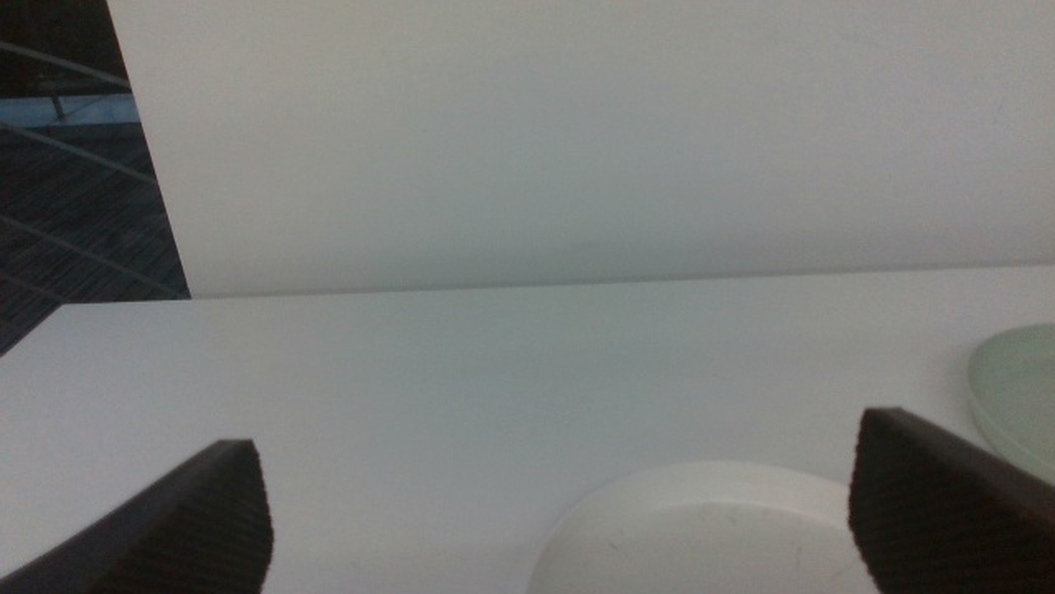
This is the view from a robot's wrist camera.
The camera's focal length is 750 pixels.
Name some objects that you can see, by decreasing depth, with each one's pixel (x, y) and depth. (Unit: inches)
- light green plate: [1012, 373]; 18.1 in
- white plate: [703, 527]; 13.9 in

